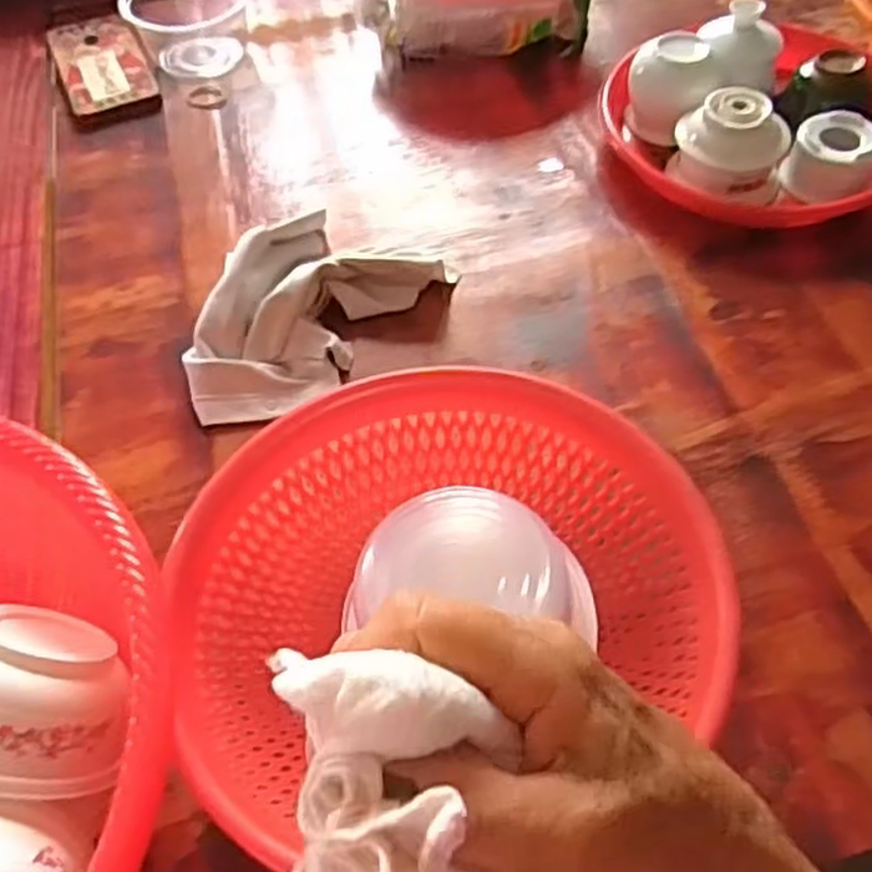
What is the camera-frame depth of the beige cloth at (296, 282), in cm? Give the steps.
Opposite edges: (208, 428), (399, 255)
Actual span parallel to the image plane ≈ 17.7 cm
Apparent span = √((399 - 208)² + (428 - 255)²) = 258 px
Focal length ≈ 860 px
Distance = focal length · actual span / apparent span = 860 · 17.7 / 258 = 59.0 cm
